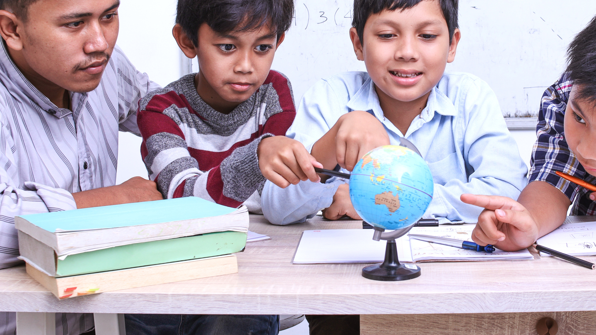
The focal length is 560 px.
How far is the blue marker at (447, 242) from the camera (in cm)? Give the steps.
Opposite edges: (408, 234), (495, 250)
Physical span across the view ~ 16.8 cm
Apparent span = sqrt((495 - 408)**2 + (250 - 234)**2) = 88 px
Distance = focal length * physical span / apparent span = 560 * 16.8 / 88 = 106.9 cm
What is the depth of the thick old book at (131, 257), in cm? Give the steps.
Opposite edges: (19, 250), (241, 250)
Physical span across the view ~ 34.5 cm
Apparent span = 241 - 19 = 222 px
Distance = focal length * physical span / apparent span = 560 * 34.5 / 222 = 87.0 cm
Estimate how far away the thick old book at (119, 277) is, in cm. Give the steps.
Opposite edges: (35, 279), (237, 270)
Physical span across the view ~ 31.0 cm
Apparent span = sqrt((237 - 35)**2 + (279 - 270)**2) = 202 px
Distance = focal length * physical span / apparent span = 560 * 31.0 / 202 = 85.9 cm
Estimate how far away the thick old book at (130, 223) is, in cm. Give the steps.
Opposite edges: (31, 236), (248, 211)
Physical span across the view ~ 34.6 cm
Apparent span = sqrt((248 - 31)**2 + (236 - 211)**2) = 218 px
Distance = focal length * physical span / apparent span = 560 * 34.6 / 218 = 88.9 cm
